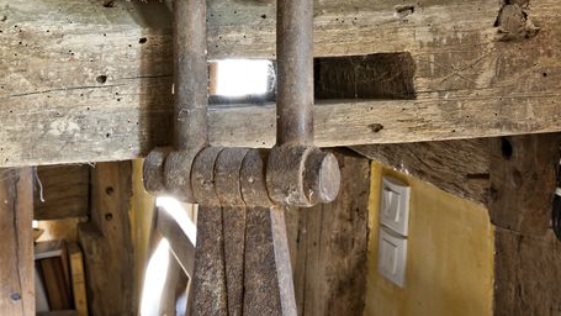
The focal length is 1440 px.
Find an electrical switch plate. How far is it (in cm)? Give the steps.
Pixel: (392, 256)
Edge pixels: (386, 227), (397, 285)
Apparent span = √((397 − 386)² + (285 − 227)²) = 59 px
Real span ≈ 9.3 cm
Distance = focal length × real span ÷ apparent span = 1440 × 9.3 ÷ 59 = 227.0 cm
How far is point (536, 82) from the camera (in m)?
1.450
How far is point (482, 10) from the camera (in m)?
1.430
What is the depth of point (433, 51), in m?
1.418
